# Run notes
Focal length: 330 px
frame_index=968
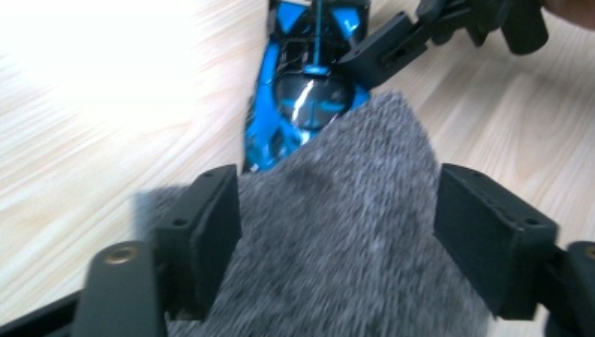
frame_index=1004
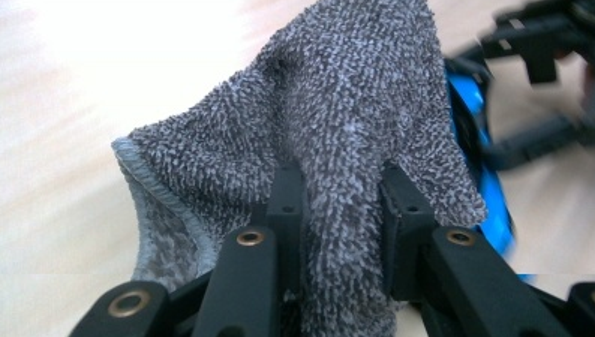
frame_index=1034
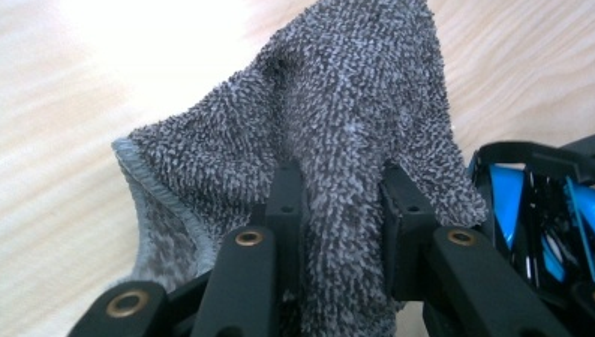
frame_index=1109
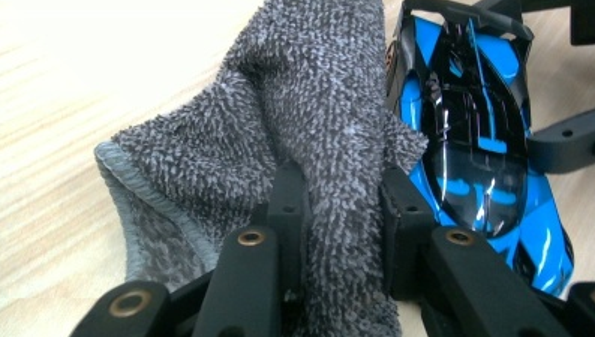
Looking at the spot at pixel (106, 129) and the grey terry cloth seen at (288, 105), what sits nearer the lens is the grey terry cloth seen at (288, 105).
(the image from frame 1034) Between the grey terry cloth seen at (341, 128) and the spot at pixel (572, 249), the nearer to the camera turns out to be the grey terry cloth seen at (341, 128).
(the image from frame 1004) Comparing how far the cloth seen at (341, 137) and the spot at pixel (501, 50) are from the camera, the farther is the spot at pixel (501, 50).
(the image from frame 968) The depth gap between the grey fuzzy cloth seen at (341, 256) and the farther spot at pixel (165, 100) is 0.053 m.
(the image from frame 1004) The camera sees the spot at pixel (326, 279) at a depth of 0.074 m.
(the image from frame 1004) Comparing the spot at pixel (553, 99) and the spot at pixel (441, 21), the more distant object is the spot at pixel (441, 21).
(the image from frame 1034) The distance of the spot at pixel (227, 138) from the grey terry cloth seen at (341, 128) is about 0.039 m.
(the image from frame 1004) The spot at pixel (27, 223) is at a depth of 0.167 m.
